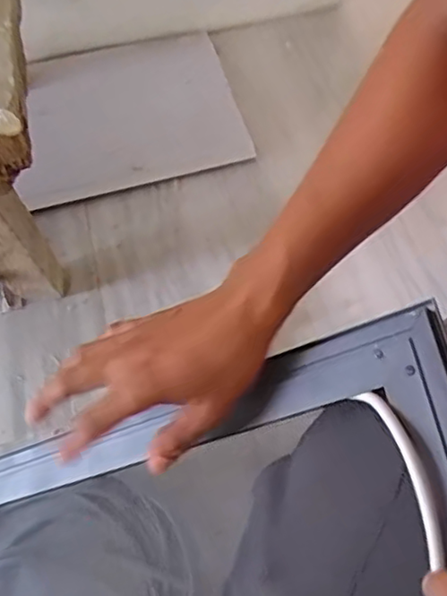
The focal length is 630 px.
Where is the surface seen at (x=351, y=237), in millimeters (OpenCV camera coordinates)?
(84, -40, 409)

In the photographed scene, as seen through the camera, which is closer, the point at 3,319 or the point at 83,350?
the point at 83,350

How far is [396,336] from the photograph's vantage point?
1.216 ft

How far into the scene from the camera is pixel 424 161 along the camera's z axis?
39.7 cm

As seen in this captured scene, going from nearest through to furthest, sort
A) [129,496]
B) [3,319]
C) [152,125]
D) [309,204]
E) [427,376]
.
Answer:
[427,376] < [309,204] < [129,496] < [3,319] < [152,125]

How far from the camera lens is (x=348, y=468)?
426 mm

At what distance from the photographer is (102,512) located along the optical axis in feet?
2.073

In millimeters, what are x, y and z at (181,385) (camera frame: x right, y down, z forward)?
(-25, 52, 380)

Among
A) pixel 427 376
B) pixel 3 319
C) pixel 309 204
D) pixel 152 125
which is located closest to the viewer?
pixel 427 376

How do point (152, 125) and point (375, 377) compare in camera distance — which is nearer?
point (375, 377)

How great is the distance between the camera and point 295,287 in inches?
15.61

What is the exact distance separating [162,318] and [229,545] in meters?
0.317

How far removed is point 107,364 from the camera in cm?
40.1

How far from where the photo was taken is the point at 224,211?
0.819 metres

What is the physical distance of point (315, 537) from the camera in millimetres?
389

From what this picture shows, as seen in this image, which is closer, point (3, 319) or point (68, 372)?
point (68, 372)

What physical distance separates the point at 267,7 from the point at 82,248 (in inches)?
19.97

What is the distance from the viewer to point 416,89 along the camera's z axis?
378 millimetres

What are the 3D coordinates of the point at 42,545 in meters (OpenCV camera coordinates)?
(-0.176, 0.240, 0.622)

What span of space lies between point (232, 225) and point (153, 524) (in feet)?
1.224

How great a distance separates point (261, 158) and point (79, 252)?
0.915ft

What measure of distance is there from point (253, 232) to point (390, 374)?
0.465 meters
